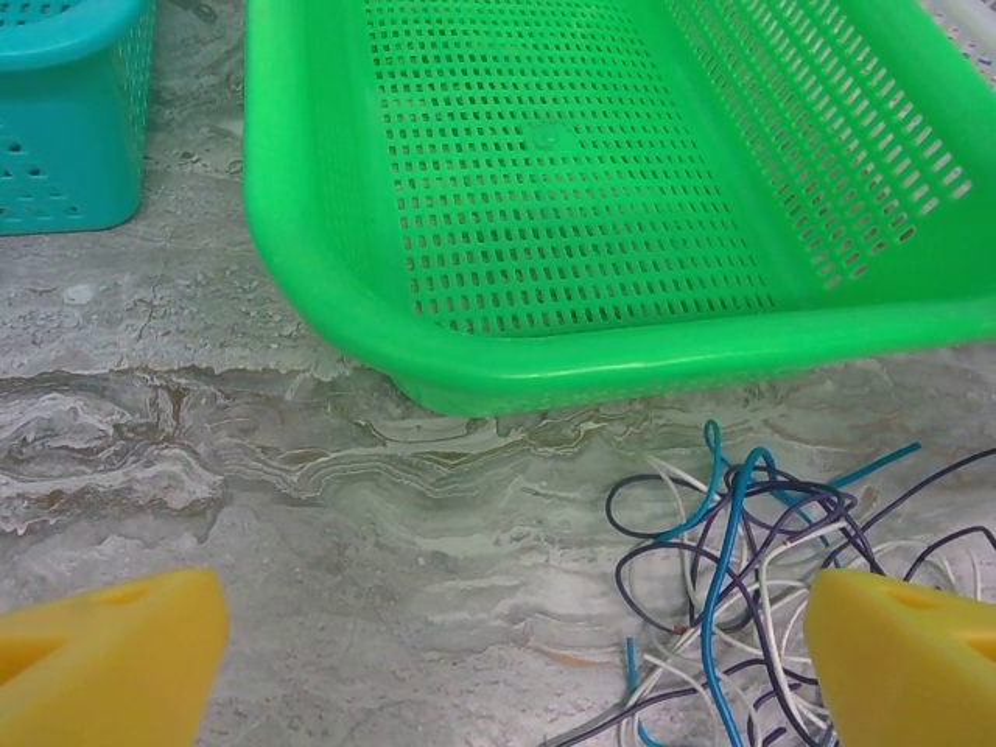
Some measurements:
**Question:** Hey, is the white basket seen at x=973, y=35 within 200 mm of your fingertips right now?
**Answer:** no

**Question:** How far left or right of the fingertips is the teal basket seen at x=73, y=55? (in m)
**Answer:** From here, 0.117 m left.

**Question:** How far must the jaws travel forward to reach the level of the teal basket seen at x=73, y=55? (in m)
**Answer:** The teal basket seen at x=73, y=55 is 0.111 m ahead.

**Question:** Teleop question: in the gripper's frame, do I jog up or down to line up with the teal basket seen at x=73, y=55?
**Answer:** Move up.

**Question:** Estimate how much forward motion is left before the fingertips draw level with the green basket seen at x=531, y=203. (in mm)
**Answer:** Around 230 mm forward.

